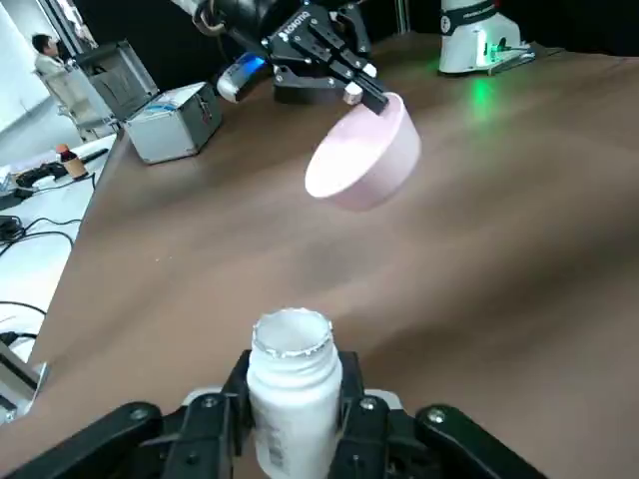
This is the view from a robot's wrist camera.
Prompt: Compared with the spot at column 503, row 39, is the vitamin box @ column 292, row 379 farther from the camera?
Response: no

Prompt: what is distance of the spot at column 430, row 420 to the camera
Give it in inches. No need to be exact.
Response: around 4 in

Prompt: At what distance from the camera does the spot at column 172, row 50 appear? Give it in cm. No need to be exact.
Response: around 131 cm

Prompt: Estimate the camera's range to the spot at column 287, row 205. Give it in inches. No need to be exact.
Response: around 26 in

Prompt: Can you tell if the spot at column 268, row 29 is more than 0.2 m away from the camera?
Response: yes

